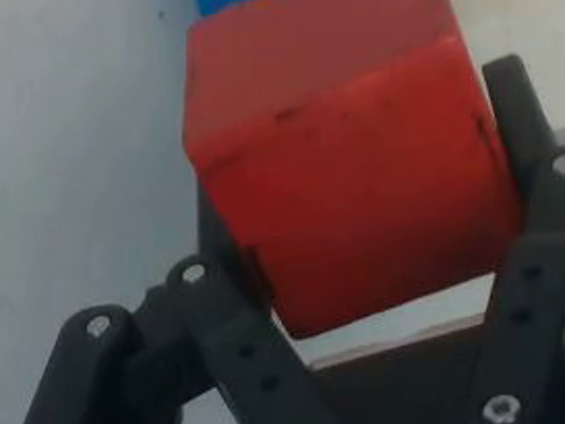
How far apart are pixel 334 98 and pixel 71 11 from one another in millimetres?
186

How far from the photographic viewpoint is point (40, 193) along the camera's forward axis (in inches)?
15.30

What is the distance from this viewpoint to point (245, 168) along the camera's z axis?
0.19 meters

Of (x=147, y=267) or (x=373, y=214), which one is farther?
(x=147, y=267)

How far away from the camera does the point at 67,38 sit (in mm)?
362

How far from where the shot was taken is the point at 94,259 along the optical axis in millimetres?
403

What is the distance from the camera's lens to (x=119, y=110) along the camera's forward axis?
375 mm

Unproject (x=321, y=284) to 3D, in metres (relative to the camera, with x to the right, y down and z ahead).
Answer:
(0.006, 0.012, 0.207)

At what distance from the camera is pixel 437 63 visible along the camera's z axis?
0.608 ft

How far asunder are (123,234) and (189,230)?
0.02 m

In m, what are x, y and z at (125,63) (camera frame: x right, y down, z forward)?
(-0.045, -0.043, 0.367)

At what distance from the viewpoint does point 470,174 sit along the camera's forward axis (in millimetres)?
195

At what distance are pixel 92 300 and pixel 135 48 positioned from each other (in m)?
0.09

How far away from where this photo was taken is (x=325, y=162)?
19.4 cm

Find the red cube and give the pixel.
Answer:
(350, 160)

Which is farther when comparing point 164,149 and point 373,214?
point 164,149

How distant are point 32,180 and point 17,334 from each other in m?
0.06
